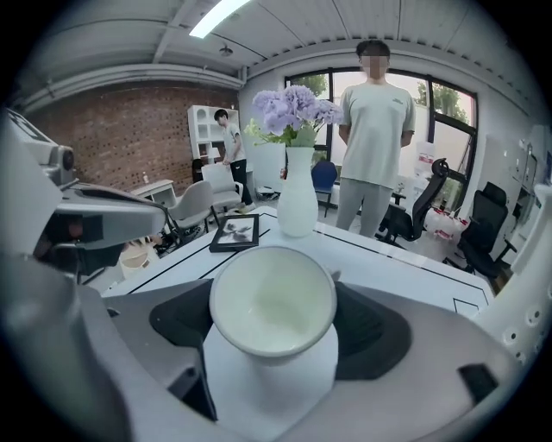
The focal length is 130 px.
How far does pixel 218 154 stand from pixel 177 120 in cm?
105.2

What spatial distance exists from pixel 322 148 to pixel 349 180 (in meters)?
1.865

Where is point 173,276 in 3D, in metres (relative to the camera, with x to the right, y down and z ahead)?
(-0.205, 0.115, 0.208)

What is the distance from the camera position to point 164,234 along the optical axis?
138.7 cm

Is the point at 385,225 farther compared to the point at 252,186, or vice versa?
the point at 252,186

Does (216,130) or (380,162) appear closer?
(380,162)

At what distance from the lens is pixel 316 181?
2073 millimetres

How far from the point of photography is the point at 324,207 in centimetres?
230.6

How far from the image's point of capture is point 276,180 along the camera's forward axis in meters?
2.791

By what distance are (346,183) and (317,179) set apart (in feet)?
4.347

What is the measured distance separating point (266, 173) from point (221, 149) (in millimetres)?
1112

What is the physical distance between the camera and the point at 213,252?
274mm

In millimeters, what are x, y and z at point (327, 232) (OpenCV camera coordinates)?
(134, 35, 329)

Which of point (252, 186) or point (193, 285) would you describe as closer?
point (193, 285)

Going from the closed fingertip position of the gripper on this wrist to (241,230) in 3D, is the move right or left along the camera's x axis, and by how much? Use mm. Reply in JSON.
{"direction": "left", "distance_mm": 82}

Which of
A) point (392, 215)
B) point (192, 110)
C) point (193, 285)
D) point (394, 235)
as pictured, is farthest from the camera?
point (192, 110)

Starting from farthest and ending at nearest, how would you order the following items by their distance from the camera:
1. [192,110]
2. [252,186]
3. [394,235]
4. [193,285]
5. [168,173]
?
[252,186] → [168,173] → [192,110] → [394,235] → [193,285]

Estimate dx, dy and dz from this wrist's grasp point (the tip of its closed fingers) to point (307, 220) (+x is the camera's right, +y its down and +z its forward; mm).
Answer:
(78, -50, 183)

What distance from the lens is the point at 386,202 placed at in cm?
69.8

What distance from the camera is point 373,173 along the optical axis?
25.44 inches

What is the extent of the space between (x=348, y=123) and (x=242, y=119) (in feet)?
9.277

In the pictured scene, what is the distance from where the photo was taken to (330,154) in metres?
2.144

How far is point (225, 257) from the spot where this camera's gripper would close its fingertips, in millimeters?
188

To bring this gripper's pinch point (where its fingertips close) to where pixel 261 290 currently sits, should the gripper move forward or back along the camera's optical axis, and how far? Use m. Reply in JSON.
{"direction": "back", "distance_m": 0.022}

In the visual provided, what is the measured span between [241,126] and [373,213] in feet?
10.614

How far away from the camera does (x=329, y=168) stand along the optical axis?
193.7 cm

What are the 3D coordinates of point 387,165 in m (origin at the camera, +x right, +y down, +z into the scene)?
(0.643, -0.312, 0.584)
